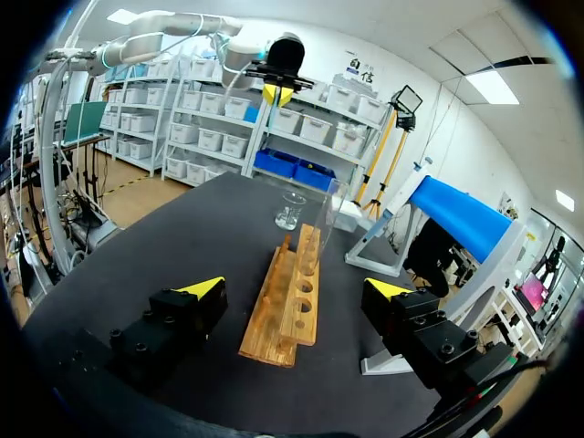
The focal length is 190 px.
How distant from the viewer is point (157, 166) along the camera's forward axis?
2.107 meters

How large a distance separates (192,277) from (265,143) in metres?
2.160

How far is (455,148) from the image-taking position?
2023mm

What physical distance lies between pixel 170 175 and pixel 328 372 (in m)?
2.579

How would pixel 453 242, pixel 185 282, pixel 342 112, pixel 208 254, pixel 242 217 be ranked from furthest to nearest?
pixel 342 112 > pixel 453 242 > pixel 242 217 > pixel 208 254 > pixel 185 282

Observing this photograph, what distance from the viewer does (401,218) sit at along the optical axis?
2509mm

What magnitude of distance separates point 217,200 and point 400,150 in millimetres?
1983

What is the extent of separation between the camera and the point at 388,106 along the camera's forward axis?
5.061ft

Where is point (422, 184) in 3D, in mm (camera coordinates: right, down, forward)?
(258, -59, 328)

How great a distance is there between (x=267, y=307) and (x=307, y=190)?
208.6 centimetres

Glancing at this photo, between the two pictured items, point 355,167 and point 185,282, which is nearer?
point 185,282

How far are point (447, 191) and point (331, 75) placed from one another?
2373 millimetres

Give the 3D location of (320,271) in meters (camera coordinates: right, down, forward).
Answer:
(0.052, 0.122, 0.393)

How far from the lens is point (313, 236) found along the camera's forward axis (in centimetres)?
21.9

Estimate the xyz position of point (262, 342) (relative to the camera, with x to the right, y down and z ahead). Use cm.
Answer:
(-4.1, 15.8, 19.6)

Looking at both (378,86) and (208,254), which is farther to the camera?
(378,86)

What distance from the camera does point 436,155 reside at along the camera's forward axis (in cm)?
212.0

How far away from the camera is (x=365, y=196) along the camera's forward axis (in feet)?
7.940

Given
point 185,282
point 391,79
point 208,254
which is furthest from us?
point 391,79

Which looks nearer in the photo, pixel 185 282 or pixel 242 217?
pixel 185 282

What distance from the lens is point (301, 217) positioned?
60.7cm

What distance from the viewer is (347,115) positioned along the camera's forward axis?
1646 millimetres

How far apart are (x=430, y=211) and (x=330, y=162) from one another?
86.07 inches
